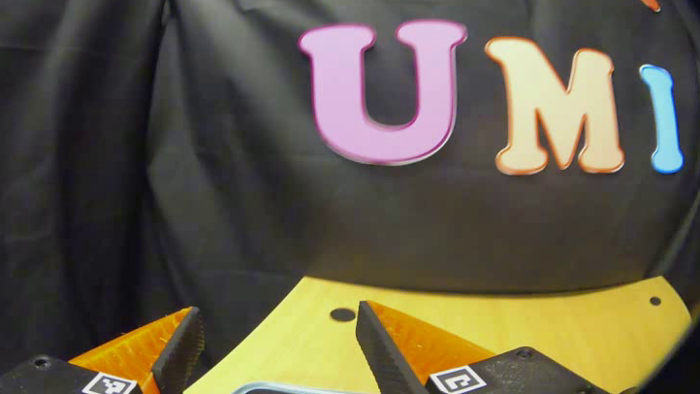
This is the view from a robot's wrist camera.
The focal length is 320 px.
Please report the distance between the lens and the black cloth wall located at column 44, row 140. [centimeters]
39.7

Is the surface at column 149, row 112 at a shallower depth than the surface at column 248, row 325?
yes

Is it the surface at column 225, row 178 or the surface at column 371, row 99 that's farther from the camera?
surface at column 225, row 178

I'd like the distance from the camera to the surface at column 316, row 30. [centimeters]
57.9

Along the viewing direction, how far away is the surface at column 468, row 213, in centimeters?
61.8

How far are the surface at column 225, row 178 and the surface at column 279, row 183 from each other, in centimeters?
15.0

